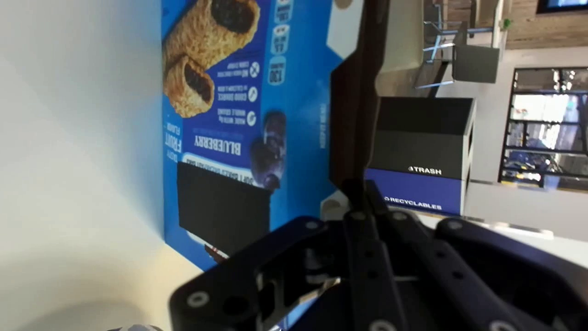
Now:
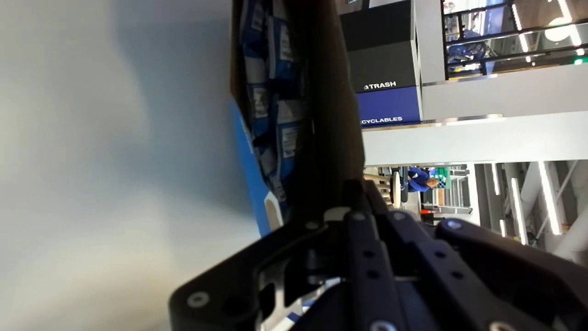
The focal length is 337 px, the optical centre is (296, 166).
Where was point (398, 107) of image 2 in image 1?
[439, 196]
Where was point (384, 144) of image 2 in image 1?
hidden
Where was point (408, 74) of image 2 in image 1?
[455, 166]
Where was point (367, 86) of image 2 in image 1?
[412, 168]
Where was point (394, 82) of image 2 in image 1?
[439, 171]
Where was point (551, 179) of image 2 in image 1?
out of view
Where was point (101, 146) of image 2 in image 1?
[112, 154]
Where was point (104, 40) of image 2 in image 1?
[140, 85]
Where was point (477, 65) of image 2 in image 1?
[537, 176]
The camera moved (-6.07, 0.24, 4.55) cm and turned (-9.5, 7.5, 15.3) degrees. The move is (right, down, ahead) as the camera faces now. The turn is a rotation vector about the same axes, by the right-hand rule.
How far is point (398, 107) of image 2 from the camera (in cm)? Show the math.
Match in image 1: (439, 196)
Lens distortion: small
Corrected for the turn = (439, 196) rotated by (9.5, -7.5, -15.3) degrees = (386, 109)
Parallax in x = 386 − 398 = -12 px
Pixels from centre = 386 − 296 = 90 px
Depth = (focal length × move right − pixels from centre × move ahead) / parallax = (337 × (-6.07) − 90 × 4.55) / (-12) = (-2045.59 − 409.5) / (-12) = -2455.09 / (-12) = 204.6 cm
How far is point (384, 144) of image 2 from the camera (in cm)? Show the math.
Match in image 1: hidden, so can't triangulate
Depth by eye ≈ 304.7 cm
